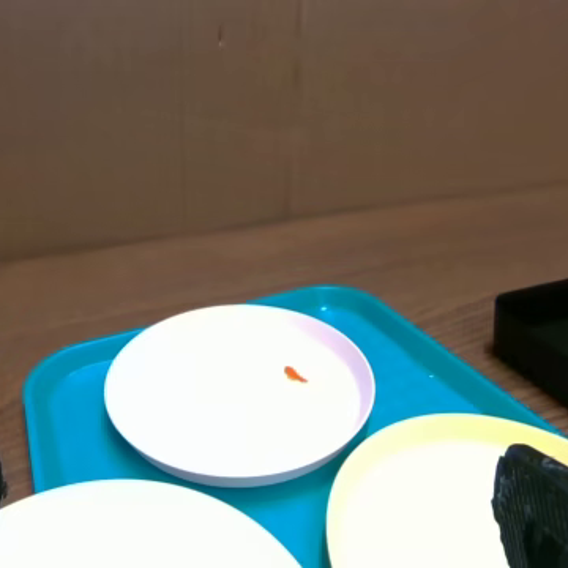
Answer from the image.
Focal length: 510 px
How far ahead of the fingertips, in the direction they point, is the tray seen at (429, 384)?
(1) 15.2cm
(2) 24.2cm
(2) 24.2cm

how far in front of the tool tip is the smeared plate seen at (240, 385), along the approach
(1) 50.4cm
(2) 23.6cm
(2) 23.6cm

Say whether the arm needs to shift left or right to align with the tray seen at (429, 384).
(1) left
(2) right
(2) right

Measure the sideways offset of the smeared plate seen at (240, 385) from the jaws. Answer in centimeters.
left: 0.5cm

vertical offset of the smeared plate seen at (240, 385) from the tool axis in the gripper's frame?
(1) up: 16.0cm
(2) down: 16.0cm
(2) down: 16.0cm

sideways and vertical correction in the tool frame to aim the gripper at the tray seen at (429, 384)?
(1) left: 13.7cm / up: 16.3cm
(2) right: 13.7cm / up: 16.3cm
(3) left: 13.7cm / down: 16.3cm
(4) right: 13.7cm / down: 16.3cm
(4) right: 13.7cm / down: 16.3cm

